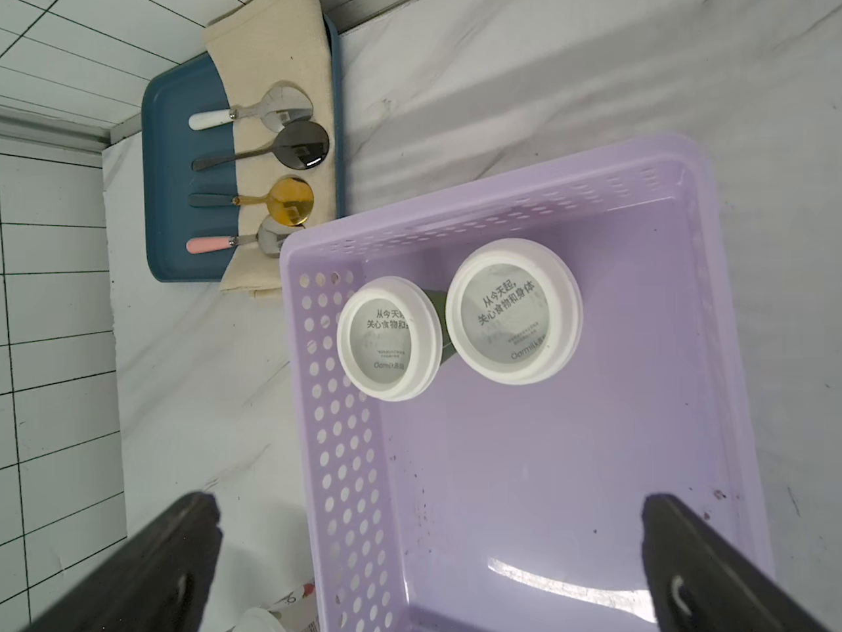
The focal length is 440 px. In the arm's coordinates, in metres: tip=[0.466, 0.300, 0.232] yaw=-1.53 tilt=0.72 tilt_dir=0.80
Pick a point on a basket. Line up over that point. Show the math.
Basket: at (478, 489)
Going straight down, the gripper lands at: (604, 364)
Offset right in the image ≈ -0.088 m
Offset up in the image ≈ -0.092 m
Image right, in the arm's axes = (cos(yaw), sin(yaw)) = (cos(-1.53), sin(-1.53)) = (0.041, -0.999)
Image up, in the arm's axes = (-sin(yaw), cos(yaw)) = (0.999, 0.041)
Move = offset right * image right + offset up * image up = -0.088 * (0.041, -0.999) + (-0.092) * (0.999, 0.041) = (-0.096, 0.084) m
Goal = tip + move = (0.466, 0.300) + (-0.096, 0.084) = (0.370, 0.384) m
Length of the move = sqrt((-0.096)^2 + 0.084^2) = 0.128 m
Already lined up (within 0.02 m)? 0.128 >= 0.02, so no
